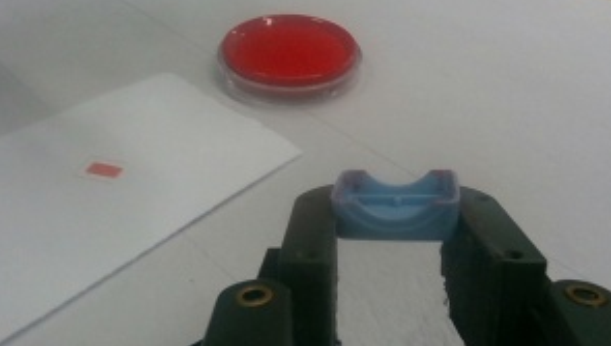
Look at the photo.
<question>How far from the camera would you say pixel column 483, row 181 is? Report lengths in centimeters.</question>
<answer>19.9 cm.</answer>
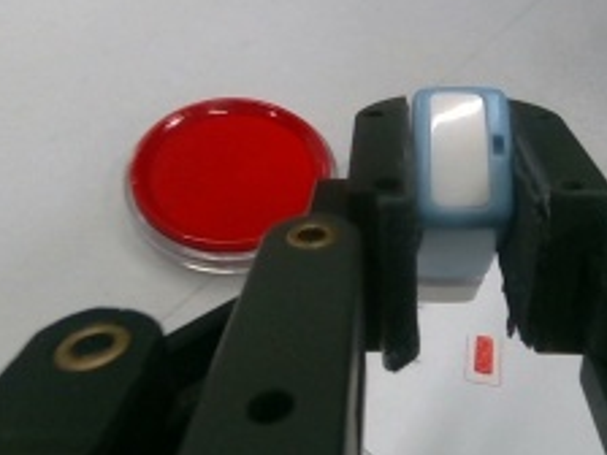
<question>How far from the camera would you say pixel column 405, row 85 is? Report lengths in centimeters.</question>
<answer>29.2 cm.</answer>
